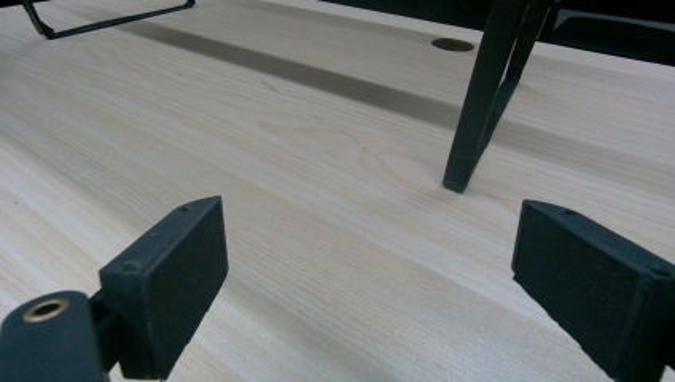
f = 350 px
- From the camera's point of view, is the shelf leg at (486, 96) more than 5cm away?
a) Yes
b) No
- a
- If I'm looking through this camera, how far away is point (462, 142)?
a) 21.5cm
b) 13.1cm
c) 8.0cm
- b
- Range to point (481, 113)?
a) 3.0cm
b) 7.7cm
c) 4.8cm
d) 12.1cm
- d
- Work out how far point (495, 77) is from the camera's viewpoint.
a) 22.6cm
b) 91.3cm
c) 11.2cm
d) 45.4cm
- c
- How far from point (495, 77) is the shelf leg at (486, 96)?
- 0.7cm.
